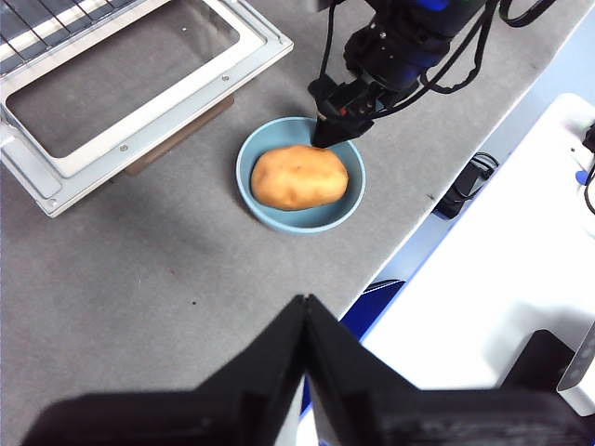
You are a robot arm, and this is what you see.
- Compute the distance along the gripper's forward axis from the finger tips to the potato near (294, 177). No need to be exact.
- 27 cm along the approach axis.
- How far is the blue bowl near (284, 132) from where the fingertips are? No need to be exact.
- About 32 cm.
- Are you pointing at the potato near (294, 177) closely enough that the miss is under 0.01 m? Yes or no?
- No
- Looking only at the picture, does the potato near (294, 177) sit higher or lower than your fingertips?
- The potato near (294, 177) is higher in the picture.
